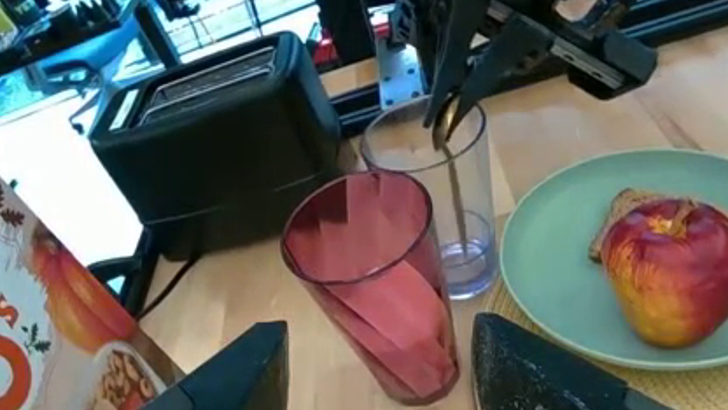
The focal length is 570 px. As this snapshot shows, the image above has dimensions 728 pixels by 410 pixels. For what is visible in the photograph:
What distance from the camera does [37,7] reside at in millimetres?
1984

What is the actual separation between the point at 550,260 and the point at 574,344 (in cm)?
8.4

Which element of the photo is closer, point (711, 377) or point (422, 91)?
point (711, 377)

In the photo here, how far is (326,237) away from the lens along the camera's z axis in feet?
1.14

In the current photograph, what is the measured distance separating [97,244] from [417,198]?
1.594 ft

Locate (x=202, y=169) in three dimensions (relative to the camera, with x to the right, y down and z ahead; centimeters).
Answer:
(-15.4, -3.4, 53.1)

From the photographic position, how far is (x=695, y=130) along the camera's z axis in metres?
0.52

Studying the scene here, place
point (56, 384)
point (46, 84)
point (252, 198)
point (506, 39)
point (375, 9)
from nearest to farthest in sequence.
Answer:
point (56, 384)
point (506, 39)
point (252, 198)
point (375, 9)
point (46, 84)

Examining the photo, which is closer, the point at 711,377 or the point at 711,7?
the point at 711,377

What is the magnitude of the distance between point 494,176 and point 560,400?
1.608 ft

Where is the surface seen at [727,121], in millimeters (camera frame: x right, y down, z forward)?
(312, -71, 511)

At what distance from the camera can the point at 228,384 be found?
0.07m

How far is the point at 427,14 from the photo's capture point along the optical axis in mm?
568

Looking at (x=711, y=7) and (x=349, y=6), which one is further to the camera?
(x=349, y=6)

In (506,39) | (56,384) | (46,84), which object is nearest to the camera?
(56,384)

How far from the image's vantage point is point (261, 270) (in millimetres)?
552

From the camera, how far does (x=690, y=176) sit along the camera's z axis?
17.48 inches

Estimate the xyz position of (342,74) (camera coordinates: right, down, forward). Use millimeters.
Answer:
(-32, -177, 787)

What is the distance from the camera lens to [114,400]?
30.5 cm

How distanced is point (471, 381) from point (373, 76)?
1.526 ft

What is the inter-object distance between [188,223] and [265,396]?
52.1 cm

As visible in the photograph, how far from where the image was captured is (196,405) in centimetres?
6.6

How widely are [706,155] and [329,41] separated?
0.66 meters
